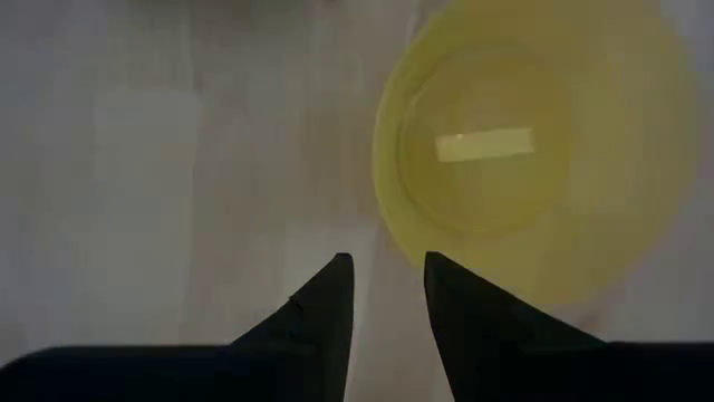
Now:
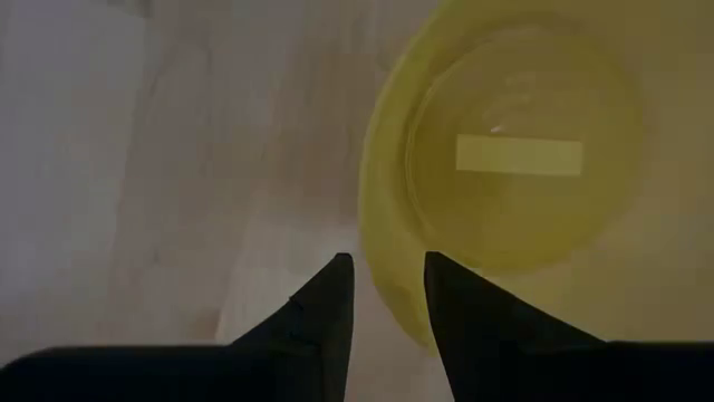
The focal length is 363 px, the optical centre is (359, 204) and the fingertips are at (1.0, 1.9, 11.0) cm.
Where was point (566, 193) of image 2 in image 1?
[525, 166]
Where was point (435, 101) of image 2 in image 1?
[413, 115]
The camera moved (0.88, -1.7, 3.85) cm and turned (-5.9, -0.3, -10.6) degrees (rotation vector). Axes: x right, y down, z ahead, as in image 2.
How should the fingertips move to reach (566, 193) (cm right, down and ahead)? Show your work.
Match in image 1: (525, 166)
Lens distortion: small
Corrected for the turn = (525, 166) rotated by (5.9, 0.3, 10.6) degrees = (537, 160)
Shift in y = 160 - 193 = -33 px
Pixels from centre = 160 - 204 = -44 px
Depth = (focal length * move down - pixels from centre * move ahead) / shift = (363 * (-1.7) - (-44) * 3.85) / (-33) = (-617.1 - (-169.4)) / (-33) = -447.7 / (-33) = 13.6 cm
Right of the camera = (x - centre x) * depth / focal length = (566 - 359) * 13.6 / 363 = 7.8 cm
Down from the camera = (y - centre y) * depth / focal length = (193 - 204) * 13.6 / 363 = -0.4 cm
From the fingertips = (right, down, depth) - fingertips = (7.8, -0.4, 13.6) - (1.0, 1.9, 11.0) = (6.8, -2.3, 2.6) cm
Would the fingertips close on that exact spot? no
